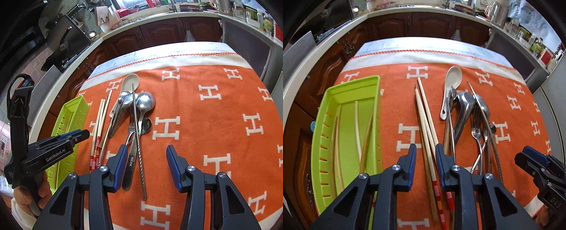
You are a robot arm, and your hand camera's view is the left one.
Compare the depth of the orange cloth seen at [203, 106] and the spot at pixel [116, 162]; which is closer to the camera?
The spot at pixel [116, 162]
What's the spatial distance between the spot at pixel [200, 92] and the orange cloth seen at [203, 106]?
3.6 cm
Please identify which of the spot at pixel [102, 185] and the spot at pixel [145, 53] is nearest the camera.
The spot at pixel [102, 185]
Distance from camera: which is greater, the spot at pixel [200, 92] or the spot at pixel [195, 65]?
The spot at pixel [195, 65]
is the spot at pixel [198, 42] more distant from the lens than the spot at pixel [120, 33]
No
